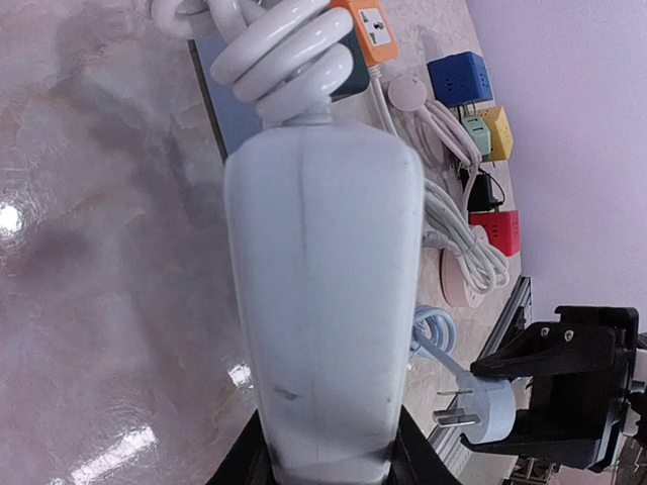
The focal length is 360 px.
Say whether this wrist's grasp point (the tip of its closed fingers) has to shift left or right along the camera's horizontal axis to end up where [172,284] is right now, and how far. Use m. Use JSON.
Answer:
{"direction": "left", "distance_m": 0.079}

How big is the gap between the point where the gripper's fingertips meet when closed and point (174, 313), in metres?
0.111

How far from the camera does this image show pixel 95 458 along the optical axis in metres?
0.131

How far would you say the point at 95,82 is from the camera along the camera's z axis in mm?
138

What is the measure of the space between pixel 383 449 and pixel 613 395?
159 mm

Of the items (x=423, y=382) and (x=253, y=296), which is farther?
(x=423, y=382)

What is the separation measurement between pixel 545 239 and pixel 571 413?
0.665 m

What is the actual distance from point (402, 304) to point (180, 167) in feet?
0.503

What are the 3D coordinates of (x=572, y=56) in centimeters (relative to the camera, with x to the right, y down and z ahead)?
(49.9, -37.6, 52.7)

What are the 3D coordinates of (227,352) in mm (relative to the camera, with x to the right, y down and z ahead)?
(-55, 63, 194)

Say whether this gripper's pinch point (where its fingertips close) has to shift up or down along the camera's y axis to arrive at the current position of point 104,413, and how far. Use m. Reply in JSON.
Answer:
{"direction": "down", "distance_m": 0.033}

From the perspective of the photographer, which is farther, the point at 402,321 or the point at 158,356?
the point at 158,356

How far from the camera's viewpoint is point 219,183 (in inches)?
7.58

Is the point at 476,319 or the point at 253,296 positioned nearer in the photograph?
the point at 253,296

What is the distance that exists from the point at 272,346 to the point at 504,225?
1.449 ft

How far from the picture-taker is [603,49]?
0.477 meters

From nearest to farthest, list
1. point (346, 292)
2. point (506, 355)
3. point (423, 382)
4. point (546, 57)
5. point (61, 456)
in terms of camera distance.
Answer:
point (346, 292), point (61, 456), point (506, 355), point (423, 382), point (546, 57)

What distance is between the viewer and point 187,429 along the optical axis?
0.171 metres

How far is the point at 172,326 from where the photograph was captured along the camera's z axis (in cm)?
17.0

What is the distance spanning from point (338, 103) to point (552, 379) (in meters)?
0.244

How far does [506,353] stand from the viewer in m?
0.175

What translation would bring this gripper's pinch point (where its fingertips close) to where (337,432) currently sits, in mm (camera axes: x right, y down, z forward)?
(1, -10, -25)

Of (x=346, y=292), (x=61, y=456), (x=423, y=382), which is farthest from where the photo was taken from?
(x=423, y=382)

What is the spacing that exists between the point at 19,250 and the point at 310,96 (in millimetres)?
143

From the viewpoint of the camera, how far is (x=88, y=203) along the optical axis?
140 millimetres

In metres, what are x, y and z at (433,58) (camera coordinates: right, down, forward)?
(0.141, -0.239, 0.405)

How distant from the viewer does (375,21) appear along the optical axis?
25.8cm
